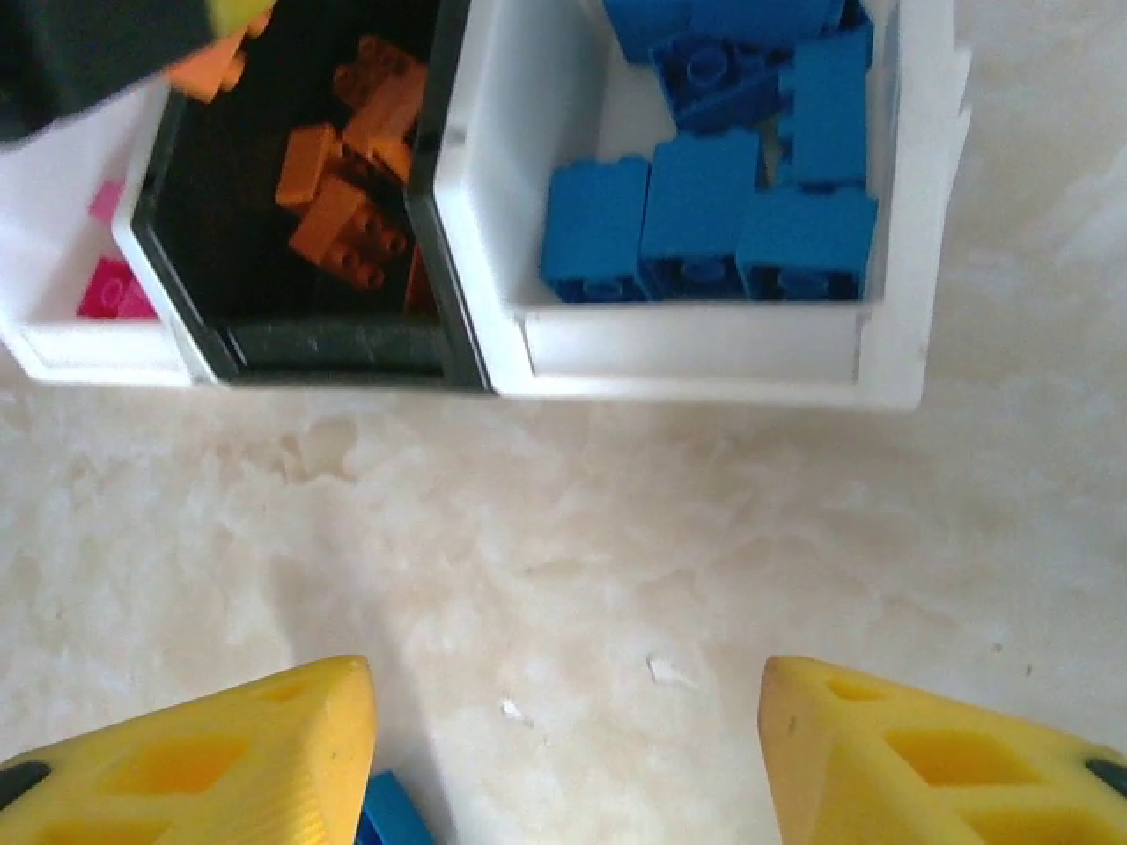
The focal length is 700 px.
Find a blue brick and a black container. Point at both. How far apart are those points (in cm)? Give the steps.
Blue brick: pixel (596, 201), depth ≈ 21.4 cm
Black container: pixel (229, 162), depth ≈ 25.3 cm
Difference across the image ≈ 13.6 cm
Depth difference = 25.3 − 21.4 = 3.9 cm
Straight-line distance = √(difference across the image² + depth difference²) = √(13.6² + 3.9²) = 14.1 cm
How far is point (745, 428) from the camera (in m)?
0.216
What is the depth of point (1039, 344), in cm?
19.0
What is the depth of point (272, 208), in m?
0.271
